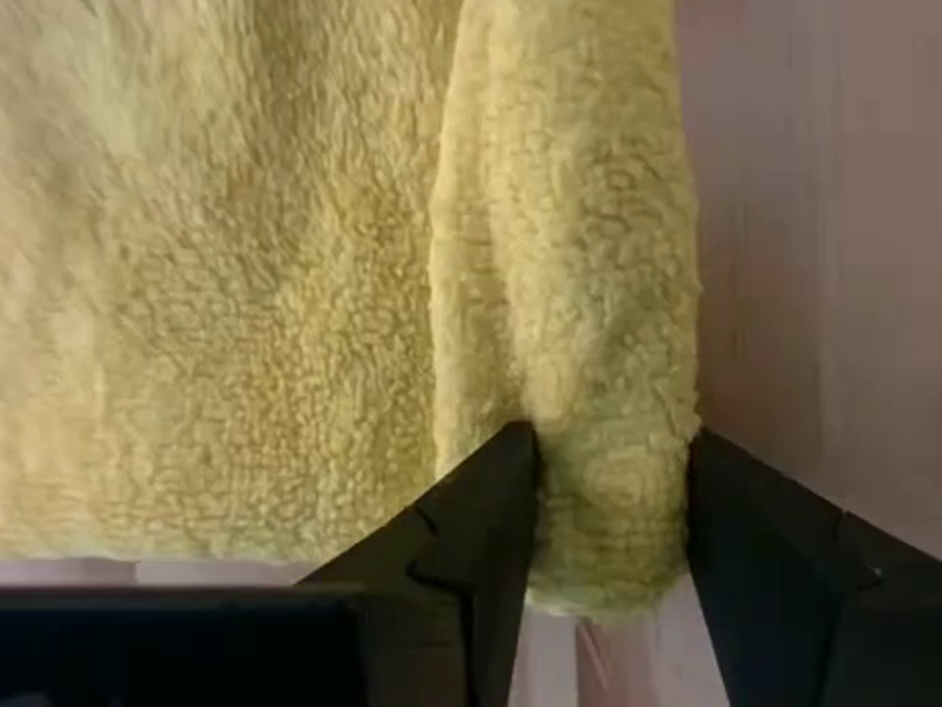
left or right to line up w/ the yellow towel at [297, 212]?
[1] right
[2] left
[2]
wrist cam says up or down from the gripper's centerline for the yellow towel?
[1] up
[2] down
[1]
Along the approach direction, how far is the yellow towel past the fingertips in centimeters?
1.8 centimeters
